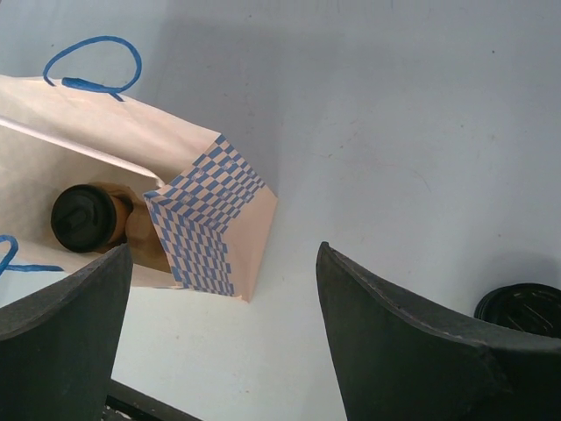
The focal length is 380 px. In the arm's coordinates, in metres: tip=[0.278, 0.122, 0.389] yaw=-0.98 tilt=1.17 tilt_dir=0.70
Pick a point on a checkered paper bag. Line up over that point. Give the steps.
Checkered paper bag: at (5, 171)
Spot straight below the gripper: (294, 295)
Error right in the image ≈ -0.295 m
Error up in the image ≈ 0.128 m
Image right, in the arm's axes = (cos(yaw), sin(yaw)) = (cos(-0.98), sin(-0.98)) = (0.557, -0.830)
Image up, in the arm's axes = (-sin(yaw), cos(yaw)) = (0.830, 0.557)
Move = error right × image right + error up × image up = -0.295 × (0.557, -0.830) + 0.128 × (0.830, 0.557) = (-0.058, 0.316) m
Target = tip + move = (0.278, 0.122) + (-0.058, 0.316) = (0.220, 0.438) m
Distance to move = √((-0.058)² + 0.316²) = 0.321 m
Lined up before moving (within 0.02 m)? 0.321 ≥ 0.02, so no
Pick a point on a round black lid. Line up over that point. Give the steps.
Round black lid: at (82, 215)
Spot straight below the gripper: (294, 295)
Error right in the image ≈ -0.250 m
Error up in the image ≈ 0.096 m
Image right, in the arm's axes = (cos(yaw), sin(yaw)) = (cos(-0.98), sin(-0.98)) = (0.557, -0.830)
Image up, in the arm's axes = (-sin(yaw), cos(yaw)) = (0.830, 0.557)
Move = error right × image right + error up × image up = -0.250 × (0.557, -0.830) + 0.096 × (0.830, 0.557) = (-0.060, 0.261) m
Target = tip + move = (0.278, 0.122) + (-0.060, 0.261) = (0.218, 0.383) m
Distance to move = √((-0.060)² + 0.261²) = 0.268 m
Lined up before moving (within 0.02 m)? 0.268 ≥ 0.02, so no
